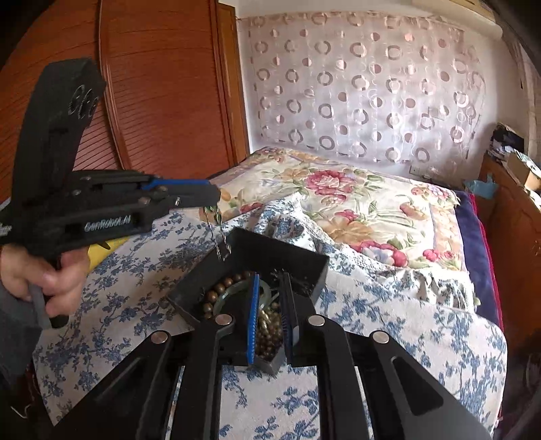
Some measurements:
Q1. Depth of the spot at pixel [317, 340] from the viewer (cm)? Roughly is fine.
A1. Approximately 7cm

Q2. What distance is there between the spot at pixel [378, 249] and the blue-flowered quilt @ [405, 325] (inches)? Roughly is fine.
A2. Approximately 19in

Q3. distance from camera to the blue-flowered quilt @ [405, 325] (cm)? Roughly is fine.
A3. Approximately 19cm

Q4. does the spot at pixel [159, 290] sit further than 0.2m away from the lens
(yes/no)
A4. Yes

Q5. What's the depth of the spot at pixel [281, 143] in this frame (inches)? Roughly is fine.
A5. Approximately 83in

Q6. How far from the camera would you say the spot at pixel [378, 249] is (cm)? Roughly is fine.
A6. Approximately 63cm

